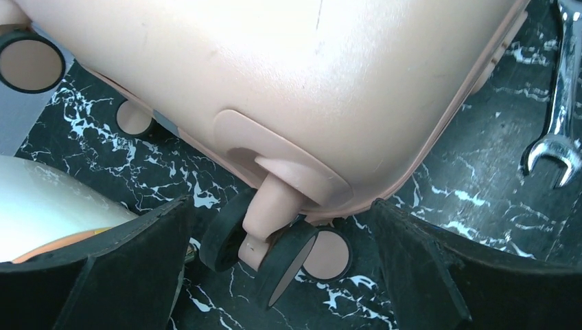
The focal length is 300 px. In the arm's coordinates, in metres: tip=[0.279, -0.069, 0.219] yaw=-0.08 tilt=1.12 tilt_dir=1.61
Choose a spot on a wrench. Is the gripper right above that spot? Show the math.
Wrench: pixel (554, 146)
Where the gripper would land: (280, 203)
Error right in the picture ≈ 0.236 m
Error up in the picture ≈ 0.074 m
Picture right, in the arm's axes = (cos(yaw), sin(yaw)) = (cos(-0.08), sin(-0.08)) = (0.997, -0.080)
Picture up, in the arm's axes = (-sin(yaw), cos(yaw)) = (0.080, 0.997)
Move = error right * picture right + error up * picture up = 0.236 * (0.997, -0.080) + 0.074 * (0.080, 0.997) = (0.241, 0.055) m
New position = tip + move = (0.279, -0.069) + (0.241, 0.055) = (0.520, -0.014) m
Length of the move = sqrt(0.241^2 + 0.055^2) = 0.247 m
Lined up (within 0.02 m)? 0.247 >= 0.02, so no
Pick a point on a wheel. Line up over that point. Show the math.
Wheel: pixel (31, 56)
Where the gripper would land: (280, 203)
Error right in the picture ≈ -0.235 m
Error up in the picture ≈ 0.137 m
Picture right, in the arm's axes = (cos(yaw), sin(yaw)) = (cos(-0.08), sin(-0.08)) = (0.997, -0.080)
Picture up, in the arm's axes = (-sin(yaw), cos(yaw)) = (0.080, 0.997)
Move = error right * picture right + error up * picture up = -0.235 * (0.997, -0.080) + 0.137 * (0.080, 0.997) = (-0.223, 0.155) m
New position = tip + move = (0.279, -0.069) + (-0.223, 0.155) = (0.056, 0.086) m
Length of the move = sqrt((-0.223)^2 + 0.155^2) = 0.272 m
Lined up to begin with (within 0.02 m)? 0.272 >= 0.02, so no
